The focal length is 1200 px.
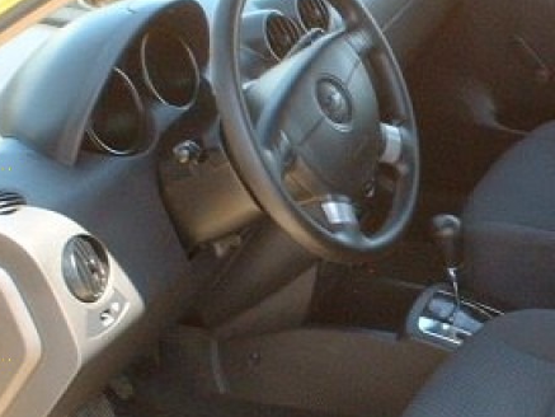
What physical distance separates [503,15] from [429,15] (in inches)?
10.6

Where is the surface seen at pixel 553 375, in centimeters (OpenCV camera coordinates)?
(41, 25, 178)

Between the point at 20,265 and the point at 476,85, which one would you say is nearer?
the point at 20,265

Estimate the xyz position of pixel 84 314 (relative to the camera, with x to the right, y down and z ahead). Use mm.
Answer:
(-263, 146, 1685)

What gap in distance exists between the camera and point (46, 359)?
1.65m

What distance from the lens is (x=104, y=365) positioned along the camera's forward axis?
72.9 inches

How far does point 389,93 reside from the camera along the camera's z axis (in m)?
2.15

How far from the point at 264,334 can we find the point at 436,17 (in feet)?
3.99

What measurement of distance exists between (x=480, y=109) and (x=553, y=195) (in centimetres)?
76

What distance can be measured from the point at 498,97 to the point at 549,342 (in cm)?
156

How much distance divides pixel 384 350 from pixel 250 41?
61cm

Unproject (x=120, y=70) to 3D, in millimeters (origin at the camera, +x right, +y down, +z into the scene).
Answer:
(-235, -207, 1843)

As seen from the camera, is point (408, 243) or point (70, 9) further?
point (408, 243)

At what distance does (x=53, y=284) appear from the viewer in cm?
162

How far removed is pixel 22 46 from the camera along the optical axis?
2.17 m

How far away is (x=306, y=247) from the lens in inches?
71.6

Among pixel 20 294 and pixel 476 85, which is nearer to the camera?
pixel 20 294

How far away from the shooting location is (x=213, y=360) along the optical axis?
230cm

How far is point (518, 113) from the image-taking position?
10.8 ft

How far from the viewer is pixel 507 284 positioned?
7.56 ft

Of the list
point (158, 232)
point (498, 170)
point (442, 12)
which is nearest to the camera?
point (158, 232)

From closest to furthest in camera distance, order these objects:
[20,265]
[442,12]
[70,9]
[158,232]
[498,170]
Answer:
[20,265] → [158,232] → [70,9] → [498,170] → [442,12]

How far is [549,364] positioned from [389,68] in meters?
0.63
